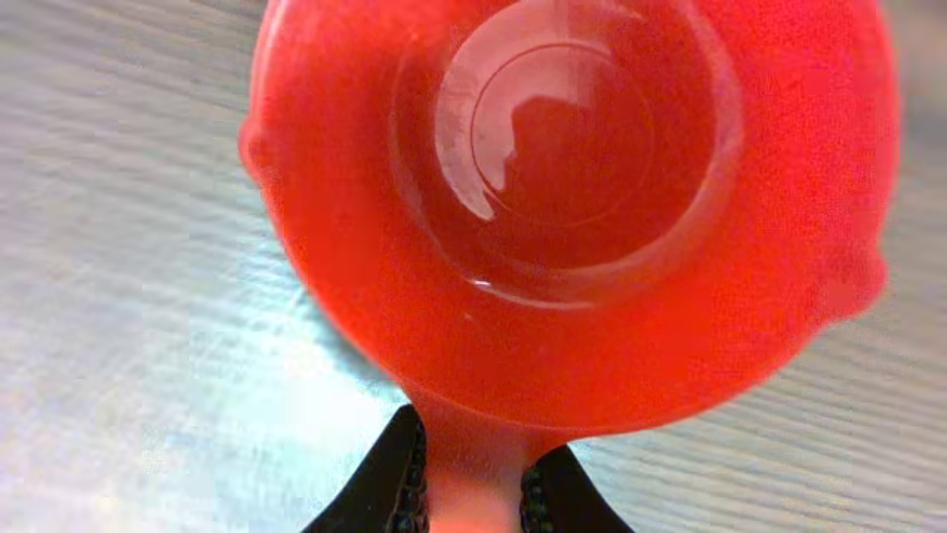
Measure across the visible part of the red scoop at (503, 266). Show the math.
Actual size ≈ 12.0 cm
Edge pixels: (296, 266), (884, 266)
Size in the image = 884 - 296 = 588 px
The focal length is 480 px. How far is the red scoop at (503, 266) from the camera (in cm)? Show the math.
Distance from the camera = focal length · actual size / size in the image = 480 · 12.0 / 588 = 9.8 cm
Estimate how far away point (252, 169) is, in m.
0.088
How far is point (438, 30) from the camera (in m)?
0.082
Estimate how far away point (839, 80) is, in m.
0.085
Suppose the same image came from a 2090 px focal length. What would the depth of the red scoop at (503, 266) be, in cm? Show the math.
Distance from the camera = focal length · actual size / size in the image = 2090 · 12.0 / 588 = 42.7 cm
